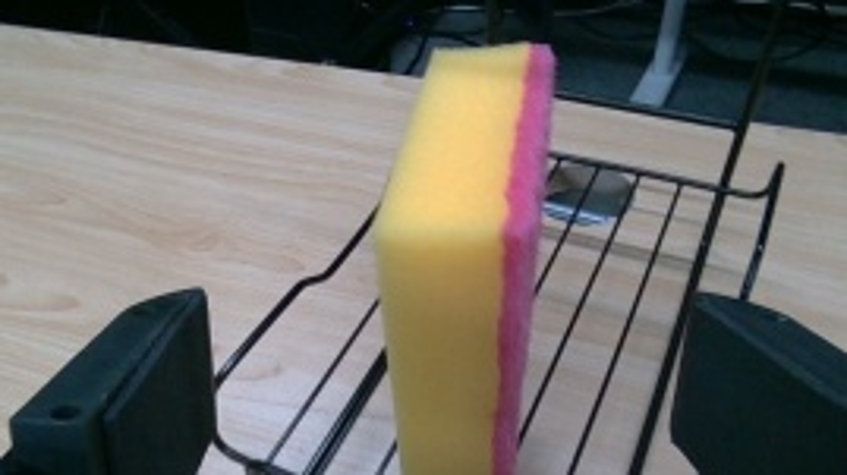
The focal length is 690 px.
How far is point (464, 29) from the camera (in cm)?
159.2
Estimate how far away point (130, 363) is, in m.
0.077
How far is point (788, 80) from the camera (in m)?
1.486
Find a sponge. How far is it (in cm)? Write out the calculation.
Position in the image: (458, 218)
Endpoints: (378, 264), (534, 280)
Span in pixels = √((534 - 378)² + (280 - 264)²) = 157 px
True span ≈ 3.0 cm
Distance = focal length · true span / span in pixels = 690 · 3.0 / 157 = 13.2 cm
